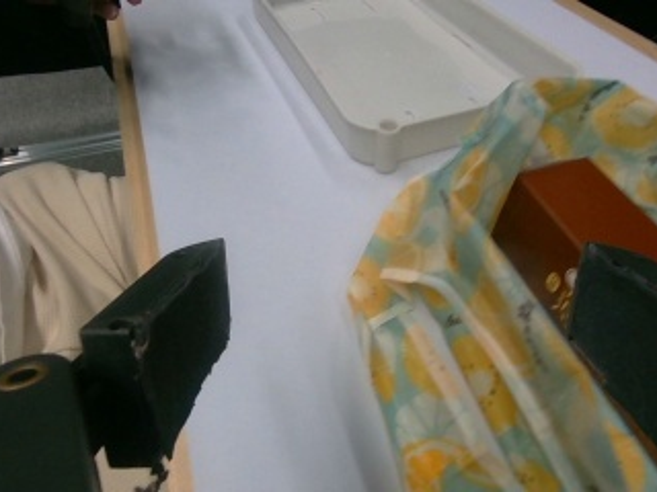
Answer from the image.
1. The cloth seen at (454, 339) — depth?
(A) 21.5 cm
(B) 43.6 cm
(A) 21.5 cm
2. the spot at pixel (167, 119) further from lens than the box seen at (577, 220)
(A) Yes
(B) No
(A) Yes
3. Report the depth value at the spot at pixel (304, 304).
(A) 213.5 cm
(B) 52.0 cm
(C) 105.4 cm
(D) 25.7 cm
(D) 25.7 cm
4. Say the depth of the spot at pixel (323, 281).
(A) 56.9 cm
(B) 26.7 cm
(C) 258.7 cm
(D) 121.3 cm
(B) 26.7 cm
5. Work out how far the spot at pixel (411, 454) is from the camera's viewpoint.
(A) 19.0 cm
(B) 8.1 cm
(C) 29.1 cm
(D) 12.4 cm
(A) 19.0 cm
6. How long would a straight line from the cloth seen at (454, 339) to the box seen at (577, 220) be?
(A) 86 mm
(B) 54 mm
(A) 86 mm
